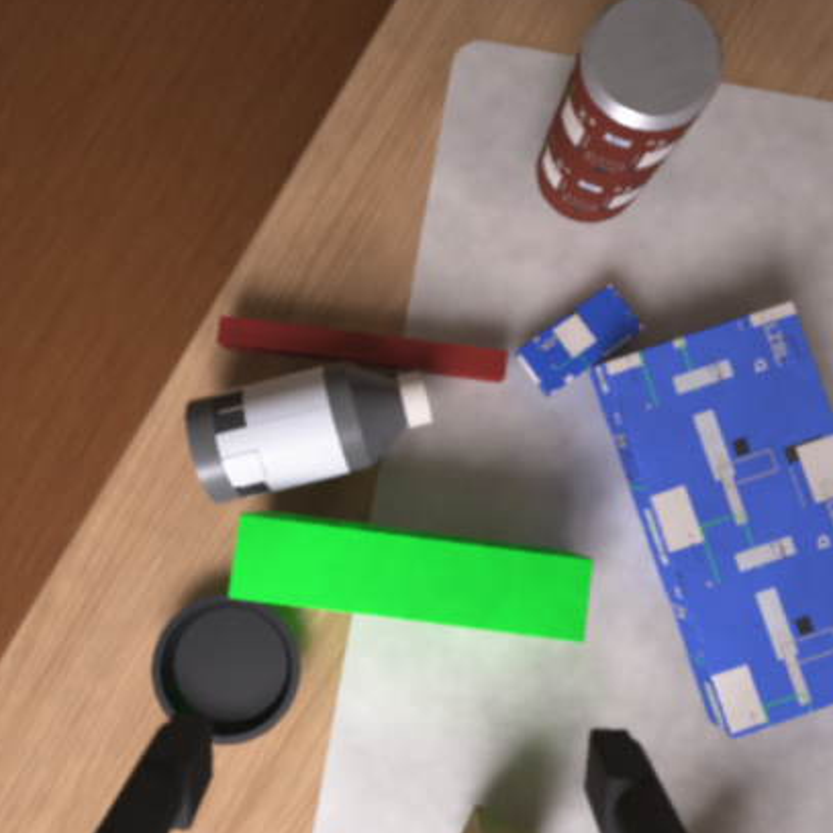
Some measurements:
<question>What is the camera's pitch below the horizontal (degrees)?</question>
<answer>84 deg</answer>
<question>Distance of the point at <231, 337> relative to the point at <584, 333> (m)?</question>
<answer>0.210 m</answer>
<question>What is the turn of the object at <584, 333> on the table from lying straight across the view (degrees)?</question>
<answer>36 deg</answer>
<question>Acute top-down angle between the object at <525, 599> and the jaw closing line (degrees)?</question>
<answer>5 deg</answer>
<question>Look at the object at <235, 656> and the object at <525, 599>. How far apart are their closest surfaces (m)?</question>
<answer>0.006 m</answer>
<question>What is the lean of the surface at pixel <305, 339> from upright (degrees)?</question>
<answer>90 deg</answer>
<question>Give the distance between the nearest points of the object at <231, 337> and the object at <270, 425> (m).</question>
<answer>0.006 m</answer>
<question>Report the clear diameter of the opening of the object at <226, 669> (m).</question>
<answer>0.078 m</answer>
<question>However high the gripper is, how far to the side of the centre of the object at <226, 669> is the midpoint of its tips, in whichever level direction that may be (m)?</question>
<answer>0.118 m</answer>
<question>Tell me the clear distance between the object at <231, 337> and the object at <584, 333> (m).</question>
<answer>0.007 m</answer>
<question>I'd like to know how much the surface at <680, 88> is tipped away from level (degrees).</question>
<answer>0 deg</answer>
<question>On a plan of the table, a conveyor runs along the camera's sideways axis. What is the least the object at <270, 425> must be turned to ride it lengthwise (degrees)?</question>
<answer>14 deg</answer>
